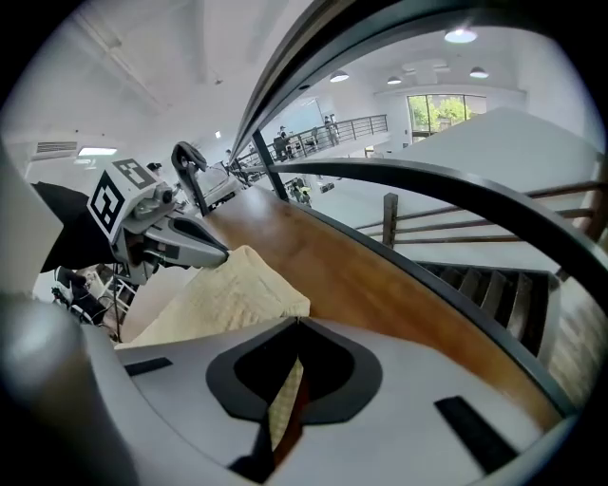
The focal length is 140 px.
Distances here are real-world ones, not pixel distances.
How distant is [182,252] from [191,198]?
3.262 ft

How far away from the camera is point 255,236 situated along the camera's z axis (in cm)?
30.3

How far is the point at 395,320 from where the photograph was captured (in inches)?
4.54

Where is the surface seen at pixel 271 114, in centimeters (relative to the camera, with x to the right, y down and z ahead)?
(-6.6, -30.1, 25.2)

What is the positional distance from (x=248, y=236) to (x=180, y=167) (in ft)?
2.575

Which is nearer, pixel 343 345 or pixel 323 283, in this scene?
pixel 343 345

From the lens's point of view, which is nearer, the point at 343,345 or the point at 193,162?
the point at 343,345

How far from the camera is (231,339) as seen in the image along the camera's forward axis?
0.069 metres

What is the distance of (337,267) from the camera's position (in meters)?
0.181

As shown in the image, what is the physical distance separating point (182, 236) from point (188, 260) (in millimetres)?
30

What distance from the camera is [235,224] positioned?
0.393m

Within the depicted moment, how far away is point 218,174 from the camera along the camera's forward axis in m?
1.465

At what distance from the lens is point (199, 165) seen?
29.08 inches

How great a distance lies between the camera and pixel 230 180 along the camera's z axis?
128.1cm

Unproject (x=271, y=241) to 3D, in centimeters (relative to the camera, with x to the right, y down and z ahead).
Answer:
(-5.6, -1.1, 26.8)

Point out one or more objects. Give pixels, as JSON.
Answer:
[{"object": "pants", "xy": [222, 295]}]

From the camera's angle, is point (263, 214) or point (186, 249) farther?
point (263, 214)

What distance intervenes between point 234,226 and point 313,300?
325 mm
